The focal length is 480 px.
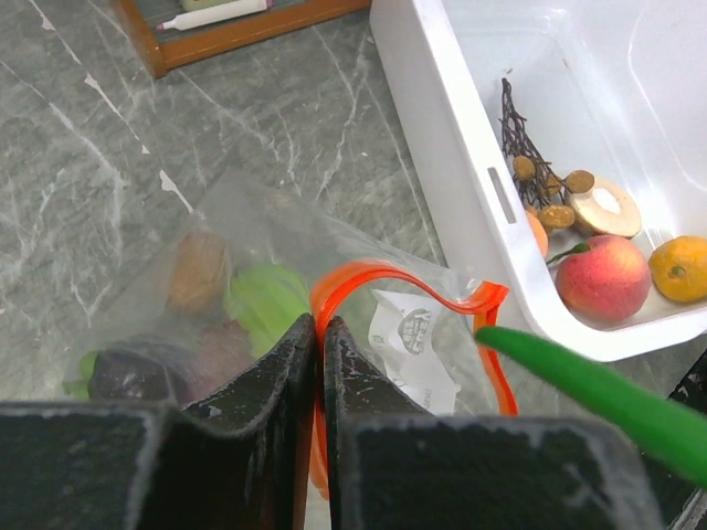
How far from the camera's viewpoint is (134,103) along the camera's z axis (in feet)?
1.36

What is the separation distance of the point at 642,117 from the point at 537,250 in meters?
0.35

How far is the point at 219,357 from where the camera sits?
0.35 meters

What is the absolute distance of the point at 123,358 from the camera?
341mm

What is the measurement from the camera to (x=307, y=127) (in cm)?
44.5

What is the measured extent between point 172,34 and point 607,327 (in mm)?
457

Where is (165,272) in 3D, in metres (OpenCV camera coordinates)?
(-0.149, 0.006, 0.372)

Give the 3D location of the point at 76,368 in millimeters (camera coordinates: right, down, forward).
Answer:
(-200, 75, 335)

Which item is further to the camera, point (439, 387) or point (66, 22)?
point (66, 22)

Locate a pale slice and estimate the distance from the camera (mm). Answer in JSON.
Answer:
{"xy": [605, 208], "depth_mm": 439}

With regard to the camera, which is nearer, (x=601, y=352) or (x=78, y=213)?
(x=601, y=352)

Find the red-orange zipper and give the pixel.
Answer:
[393,274]

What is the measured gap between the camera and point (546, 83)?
52.8 centimetres

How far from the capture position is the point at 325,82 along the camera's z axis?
46.7cm

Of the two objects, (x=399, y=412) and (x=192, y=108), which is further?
(x=192, y=108)

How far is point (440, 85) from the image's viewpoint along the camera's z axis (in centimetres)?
31.3

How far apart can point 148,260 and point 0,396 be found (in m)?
0.14

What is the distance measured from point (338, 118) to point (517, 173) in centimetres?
17.3

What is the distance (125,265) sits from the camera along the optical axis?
1.205 feet
